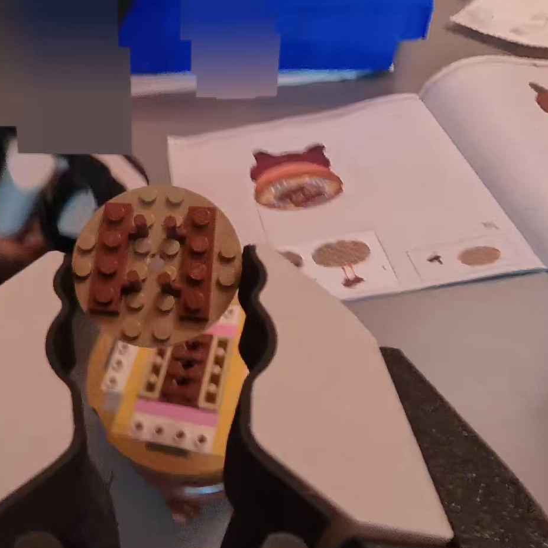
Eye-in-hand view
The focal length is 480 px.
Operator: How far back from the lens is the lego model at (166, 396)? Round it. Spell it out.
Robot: Seven inches
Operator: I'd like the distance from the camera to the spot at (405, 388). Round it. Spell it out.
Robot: Four inches
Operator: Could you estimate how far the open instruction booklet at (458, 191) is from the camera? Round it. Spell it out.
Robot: Thirteen inches
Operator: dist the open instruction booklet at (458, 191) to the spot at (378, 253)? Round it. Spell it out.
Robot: Three inches
